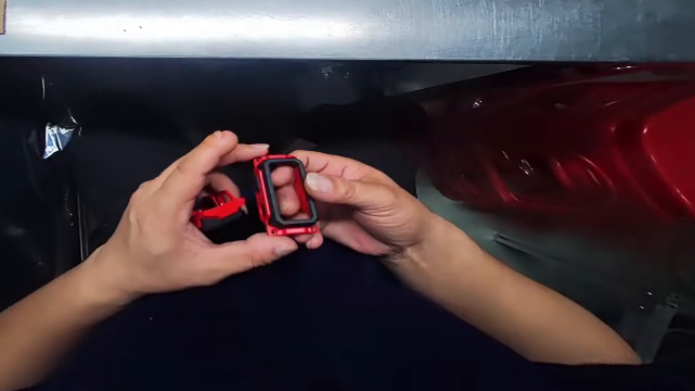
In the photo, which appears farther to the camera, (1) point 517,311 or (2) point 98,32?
(1) point 517,311

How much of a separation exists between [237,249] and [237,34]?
0.21m

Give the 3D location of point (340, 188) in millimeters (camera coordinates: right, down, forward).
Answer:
(-4, -5, 218)

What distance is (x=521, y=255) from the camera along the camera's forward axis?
154.0 cm

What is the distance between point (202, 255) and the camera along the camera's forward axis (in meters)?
0.20

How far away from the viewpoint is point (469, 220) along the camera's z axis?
141.1cm

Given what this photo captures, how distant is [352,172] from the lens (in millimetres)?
266

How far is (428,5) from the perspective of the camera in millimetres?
280

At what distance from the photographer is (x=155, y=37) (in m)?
0.21

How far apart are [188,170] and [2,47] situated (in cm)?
21.4

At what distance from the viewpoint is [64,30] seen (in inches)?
7.21

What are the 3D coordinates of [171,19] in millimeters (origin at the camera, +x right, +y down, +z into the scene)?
(-128, -176, 210)

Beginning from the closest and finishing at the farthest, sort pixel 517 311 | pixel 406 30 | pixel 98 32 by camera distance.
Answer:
pixel 98 32 < pixel 406 30 < pixel 517 311

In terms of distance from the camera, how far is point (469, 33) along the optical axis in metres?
0.30

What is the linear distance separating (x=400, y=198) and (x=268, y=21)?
0.20 meters

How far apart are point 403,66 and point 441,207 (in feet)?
2.07

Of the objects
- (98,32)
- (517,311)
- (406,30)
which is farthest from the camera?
(517,311)

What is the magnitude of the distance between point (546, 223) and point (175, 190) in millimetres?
1469

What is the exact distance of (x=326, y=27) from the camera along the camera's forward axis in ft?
0.84

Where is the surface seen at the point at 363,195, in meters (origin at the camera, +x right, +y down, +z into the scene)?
(0.009, -0.001, 0.230)

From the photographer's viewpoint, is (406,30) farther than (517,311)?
No

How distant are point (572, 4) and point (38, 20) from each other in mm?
449
